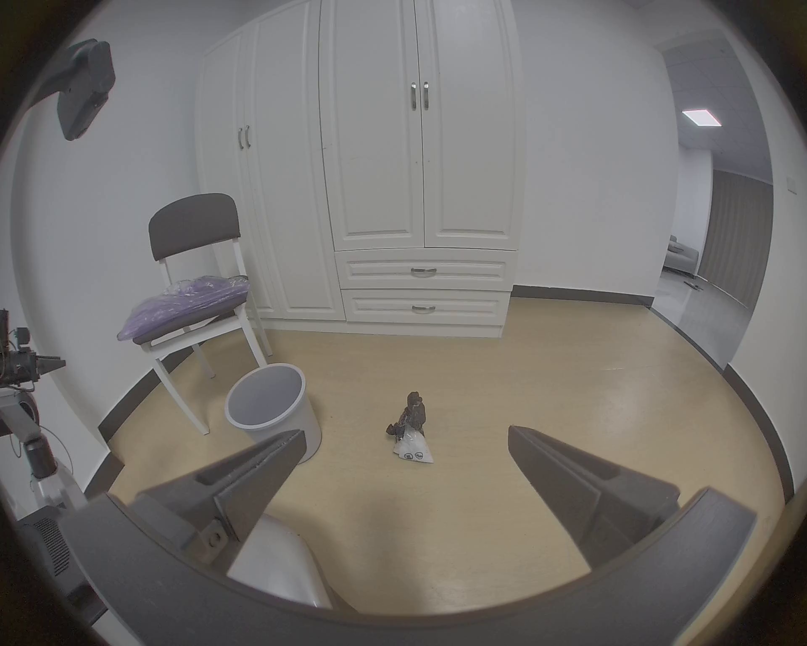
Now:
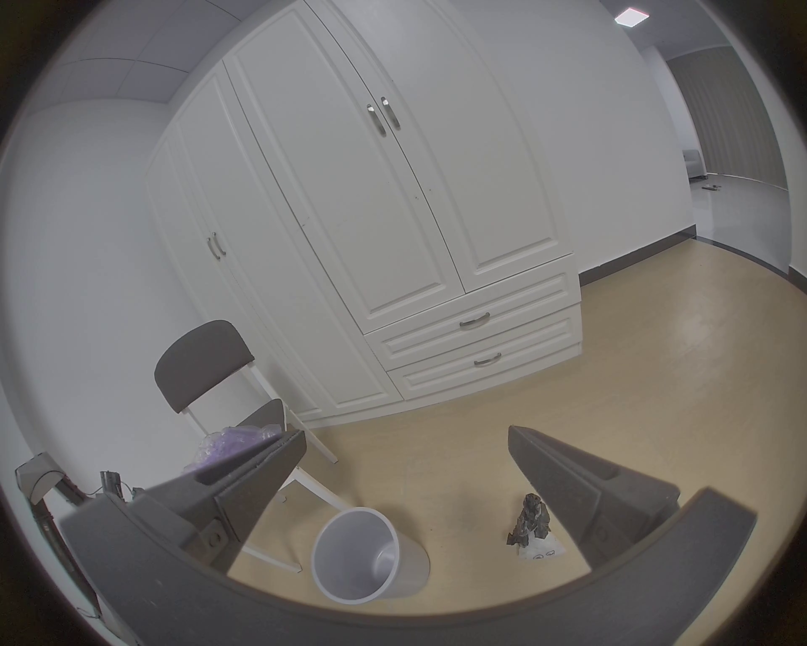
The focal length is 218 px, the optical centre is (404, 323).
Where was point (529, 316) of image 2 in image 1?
[466, 285]
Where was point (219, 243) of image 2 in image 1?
[248, 136]
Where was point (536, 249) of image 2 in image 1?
[489, 236]
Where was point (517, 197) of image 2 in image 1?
[489, 192]
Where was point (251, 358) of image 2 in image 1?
[237, 235]
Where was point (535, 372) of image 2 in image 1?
[458, 337]
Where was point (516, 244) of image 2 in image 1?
[475, 226]
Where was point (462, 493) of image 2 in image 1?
[366, 397]
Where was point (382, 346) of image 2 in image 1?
[346, 266]
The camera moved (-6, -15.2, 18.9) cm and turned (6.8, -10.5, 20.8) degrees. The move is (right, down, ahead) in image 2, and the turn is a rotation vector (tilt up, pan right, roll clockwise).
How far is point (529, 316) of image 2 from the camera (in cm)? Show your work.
Same point in image 1: (466, 285)
Lens distortion: too large to triangulate
Estimated depth ≈ 70.3 cm
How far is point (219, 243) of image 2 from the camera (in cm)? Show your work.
Same point in image 1: (248, 136)
Lens distortion: too large to triangulate
Estimated depth ≈ 69.1 cm
